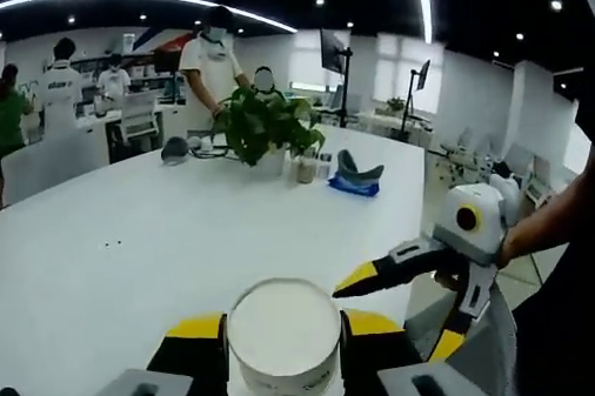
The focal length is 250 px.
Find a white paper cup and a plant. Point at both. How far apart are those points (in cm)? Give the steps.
White paper cup: pixel (282, 323), depth ≈ 10.1 cm
Plant: pixel (259, 123), depth ≈ 76.0 cm
Difference across the image ≈ 29.5 cm
Depth difference = 76.0 - 10.1 = 65.9 cm
Total distance = √(difference across the image² + depth difference²) = √(29.5² + 65.9²) = 72.2 cm
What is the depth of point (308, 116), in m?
0.822
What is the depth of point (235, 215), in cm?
65.9
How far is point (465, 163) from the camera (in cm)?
312.7
